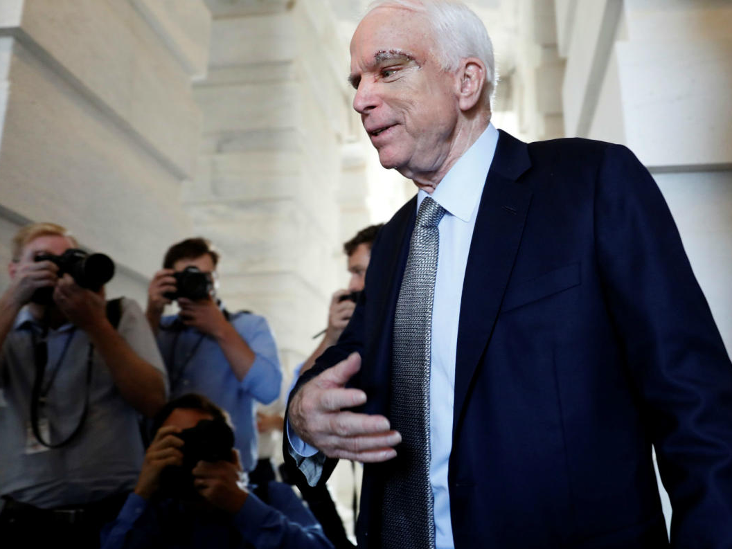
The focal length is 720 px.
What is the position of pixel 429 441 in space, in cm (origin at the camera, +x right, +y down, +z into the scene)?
(9, 24, 103)

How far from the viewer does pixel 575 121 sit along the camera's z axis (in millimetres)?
2377

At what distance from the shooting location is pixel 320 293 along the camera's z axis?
5.34 meters

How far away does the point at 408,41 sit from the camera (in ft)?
4.00

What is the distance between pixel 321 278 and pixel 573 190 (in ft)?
14.4

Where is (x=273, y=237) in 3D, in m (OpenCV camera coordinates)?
(-0.58, -0.23, 4.53)

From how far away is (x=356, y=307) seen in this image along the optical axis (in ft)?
4.45

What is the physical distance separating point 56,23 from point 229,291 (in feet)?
8.40

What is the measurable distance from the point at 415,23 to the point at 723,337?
963 millimetres

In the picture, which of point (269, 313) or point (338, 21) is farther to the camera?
point (338, 21)

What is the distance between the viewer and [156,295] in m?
2.36

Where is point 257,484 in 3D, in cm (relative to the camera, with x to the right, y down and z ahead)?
(-38, 75, 255)

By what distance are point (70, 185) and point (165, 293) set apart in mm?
442

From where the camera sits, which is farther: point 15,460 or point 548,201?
point 15,460

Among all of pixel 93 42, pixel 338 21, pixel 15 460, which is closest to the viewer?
pixel 15 460

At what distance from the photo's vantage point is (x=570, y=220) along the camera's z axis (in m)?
1.02

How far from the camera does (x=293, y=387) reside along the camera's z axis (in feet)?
4.04

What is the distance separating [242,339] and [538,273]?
1.60 meters

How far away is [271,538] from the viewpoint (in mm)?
1882

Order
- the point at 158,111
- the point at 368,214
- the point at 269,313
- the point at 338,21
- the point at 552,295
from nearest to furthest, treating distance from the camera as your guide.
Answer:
the point at 552,295 → the point at 158,111 → the point at 269,313 → the point at 338,21 → the point at 368,214

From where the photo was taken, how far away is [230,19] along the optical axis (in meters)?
4.82

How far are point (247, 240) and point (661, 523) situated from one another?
3803 millimetres

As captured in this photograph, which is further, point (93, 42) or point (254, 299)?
point (254, 299)
